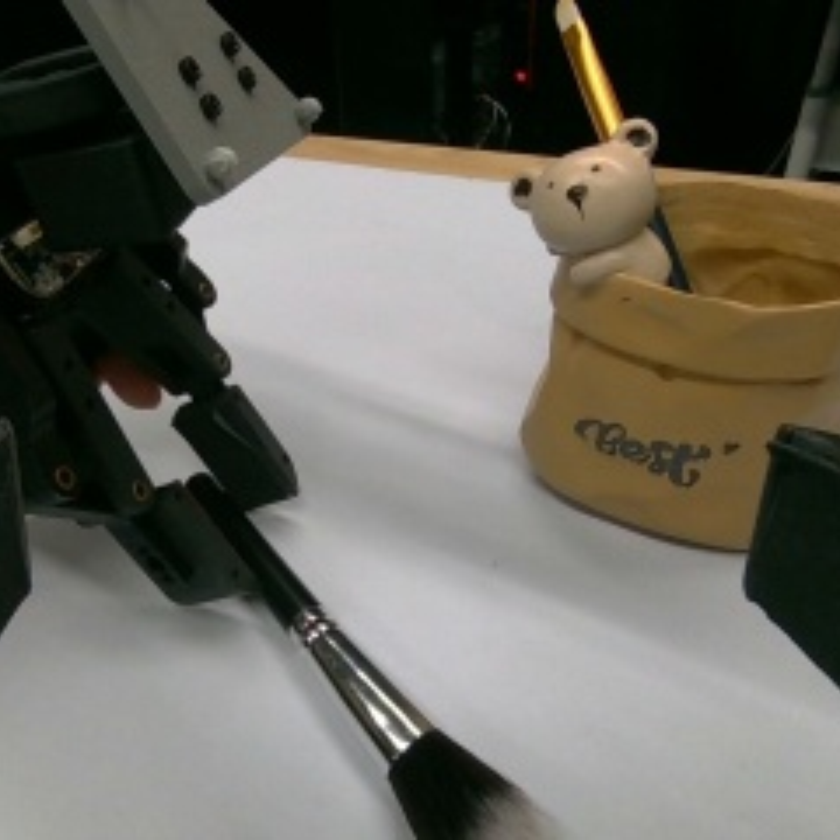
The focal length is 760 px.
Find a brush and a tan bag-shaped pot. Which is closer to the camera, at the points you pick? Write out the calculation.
Brush: at (463, 803), depth ~ 14.7 cm
Tan bag-shaped pot: at (680, 372), depth ~ 17.5 cm
Comparison: 14.7 < 17.5
Closer to the camera: brush
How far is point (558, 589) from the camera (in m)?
0.202
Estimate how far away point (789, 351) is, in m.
0.162
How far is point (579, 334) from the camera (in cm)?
19.1
